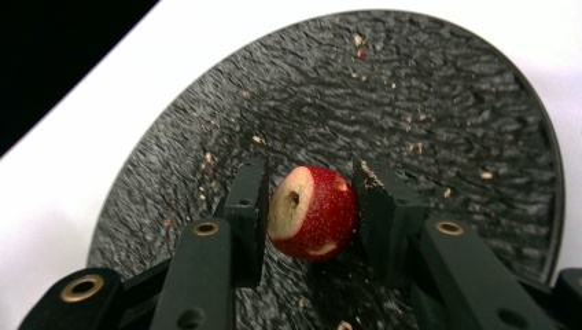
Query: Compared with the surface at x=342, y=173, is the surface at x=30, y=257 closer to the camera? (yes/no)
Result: no
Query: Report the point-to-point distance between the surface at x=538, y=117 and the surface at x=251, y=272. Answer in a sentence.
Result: A straight line from the surface at x=538, y=117 to the surface at x=251, y=272 would be 98mm long.
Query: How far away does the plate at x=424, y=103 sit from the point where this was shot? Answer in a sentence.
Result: The range from the camera to the plate at x=424, y=103 is 121mm.
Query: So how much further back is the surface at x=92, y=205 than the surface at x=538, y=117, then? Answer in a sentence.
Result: The depth of the surface at x=92, y=205 minus the depth of the surface at x=538, y=117 comes out to 139mm.
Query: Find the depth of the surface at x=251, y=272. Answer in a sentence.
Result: The surface at x=251, y=272 lies at roughly 74mm from the camera.
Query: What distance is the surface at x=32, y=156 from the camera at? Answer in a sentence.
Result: From the viewpoint of this photo, the surface at x=32, y=156 is 360mm away.
